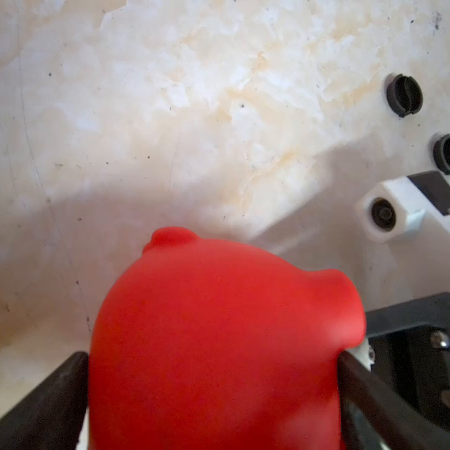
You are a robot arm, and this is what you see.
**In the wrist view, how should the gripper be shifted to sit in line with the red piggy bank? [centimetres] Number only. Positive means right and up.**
+0.4, +2.8

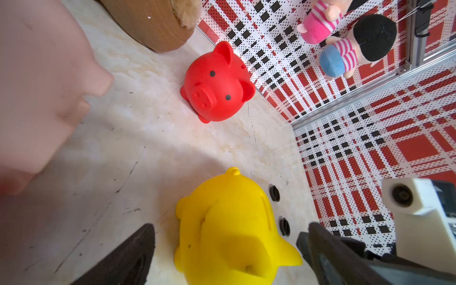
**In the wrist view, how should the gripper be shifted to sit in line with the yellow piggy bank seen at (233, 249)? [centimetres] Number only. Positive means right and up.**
+0.2, -3.6

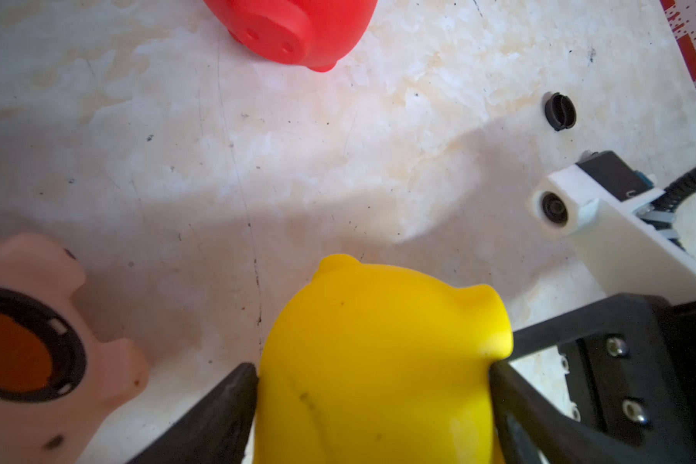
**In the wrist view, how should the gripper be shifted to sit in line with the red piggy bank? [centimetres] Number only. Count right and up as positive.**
-3.1, +11.0

